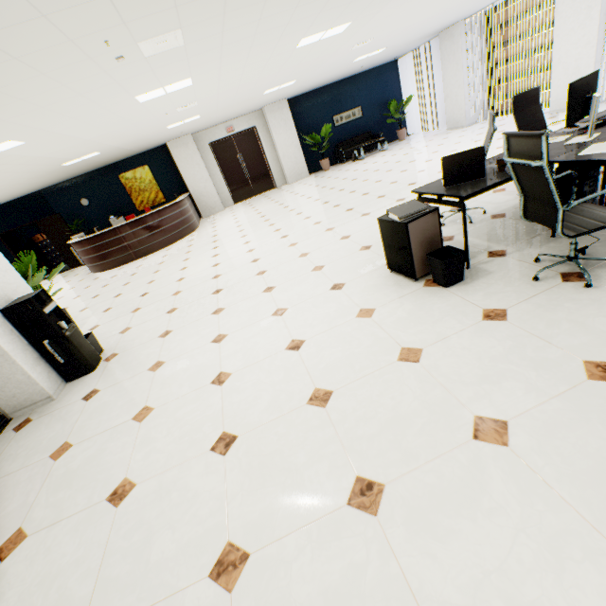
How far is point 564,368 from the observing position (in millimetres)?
1793

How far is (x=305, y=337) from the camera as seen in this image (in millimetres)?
2930

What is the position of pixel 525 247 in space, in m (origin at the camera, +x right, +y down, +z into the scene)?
(2.22, -0.55, 3.02)

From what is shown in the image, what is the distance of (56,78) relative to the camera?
10.9 feet

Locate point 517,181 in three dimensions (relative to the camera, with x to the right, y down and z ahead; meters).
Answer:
(1.68, -0.96, 2.38)

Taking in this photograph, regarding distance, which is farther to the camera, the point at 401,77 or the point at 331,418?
the point at 401,77

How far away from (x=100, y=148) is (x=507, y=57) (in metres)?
82.0

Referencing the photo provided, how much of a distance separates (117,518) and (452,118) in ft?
46.0

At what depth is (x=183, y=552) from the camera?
1.61m

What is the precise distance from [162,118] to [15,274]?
17.8 ft

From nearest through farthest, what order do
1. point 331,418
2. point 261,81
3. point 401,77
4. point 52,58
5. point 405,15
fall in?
point 331,418 < point 52,58 < point 405,15 < point 261,81 < point 401,77

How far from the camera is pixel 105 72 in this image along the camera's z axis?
365cm

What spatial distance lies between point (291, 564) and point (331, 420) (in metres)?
0.78

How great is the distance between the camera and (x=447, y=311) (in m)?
2.57

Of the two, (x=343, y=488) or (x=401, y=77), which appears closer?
(x=343, y=488)

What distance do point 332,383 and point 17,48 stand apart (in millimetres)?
3846

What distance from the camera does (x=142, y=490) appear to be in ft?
6.66

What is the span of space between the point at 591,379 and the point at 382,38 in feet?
30.3

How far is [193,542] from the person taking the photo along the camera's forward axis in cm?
163

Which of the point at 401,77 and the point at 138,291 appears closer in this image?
the point at 138,291

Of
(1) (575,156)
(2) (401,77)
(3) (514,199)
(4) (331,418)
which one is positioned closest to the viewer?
(4) (331,418)

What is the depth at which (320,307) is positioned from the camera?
131 inches

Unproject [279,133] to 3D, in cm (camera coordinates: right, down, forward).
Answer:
(-95, -692, 1241)
